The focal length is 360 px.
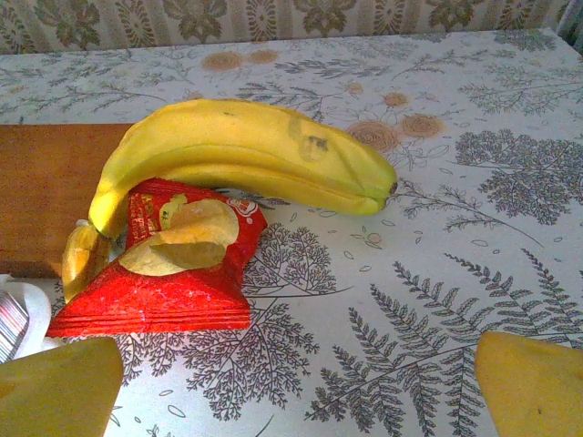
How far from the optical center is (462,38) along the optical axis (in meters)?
0.361

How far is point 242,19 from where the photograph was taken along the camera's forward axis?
39.2 centimetres

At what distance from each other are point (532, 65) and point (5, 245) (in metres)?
0.427

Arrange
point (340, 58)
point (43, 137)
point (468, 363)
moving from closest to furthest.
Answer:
point (468, 363), point (43, 137), point (340, 58)

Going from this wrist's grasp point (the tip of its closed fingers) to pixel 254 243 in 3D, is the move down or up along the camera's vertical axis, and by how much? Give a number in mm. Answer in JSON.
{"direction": "up", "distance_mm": 22}

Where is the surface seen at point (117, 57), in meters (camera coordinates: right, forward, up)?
(-0.183, 0.364, 0.166)

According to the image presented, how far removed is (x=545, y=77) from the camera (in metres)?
0.308

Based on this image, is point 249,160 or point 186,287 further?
point 249,160

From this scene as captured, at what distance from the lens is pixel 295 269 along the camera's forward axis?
19.3 centimetres

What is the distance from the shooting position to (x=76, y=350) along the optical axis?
8.2 centimetres

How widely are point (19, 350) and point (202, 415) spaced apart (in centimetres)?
7.4

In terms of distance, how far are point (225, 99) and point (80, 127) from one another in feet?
0.454

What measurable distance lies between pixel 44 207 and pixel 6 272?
0.041 meters

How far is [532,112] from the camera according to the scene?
0.277 m

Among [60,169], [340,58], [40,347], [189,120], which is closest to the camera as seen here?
[40,347]

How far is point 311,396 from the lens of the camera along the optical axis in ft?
0.500

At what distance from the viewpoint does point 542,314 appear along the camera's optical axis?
171 millimetres

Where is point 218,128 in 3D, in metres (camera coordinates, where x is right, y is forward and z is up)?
(-0.039, 0.180, 0.045)

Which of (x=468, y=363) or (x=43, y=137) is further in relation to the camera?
(x=43, y=137)

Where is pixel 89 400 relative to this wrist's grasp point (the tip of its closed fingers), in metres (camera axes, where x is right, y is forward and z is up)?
(-0.048, -0.012, -0.006)

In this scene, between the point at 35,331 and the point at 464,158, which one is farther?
the point at 464,158

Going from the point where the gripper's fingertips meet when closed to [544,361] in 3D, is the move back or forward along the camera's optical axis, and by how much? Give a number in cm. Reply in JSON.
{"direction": "back", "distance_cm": 2.1}

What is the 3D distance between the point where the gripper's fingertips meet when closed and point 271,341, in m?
0.079

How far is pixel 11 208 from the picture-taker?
20.8 cm

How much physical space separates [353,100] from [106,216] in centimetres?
20.9

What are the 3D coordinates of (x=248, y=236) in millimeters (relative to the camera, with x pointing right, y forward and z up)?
(-24, 187, -9)

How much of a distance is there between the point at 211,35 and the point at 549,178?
363 millimetres
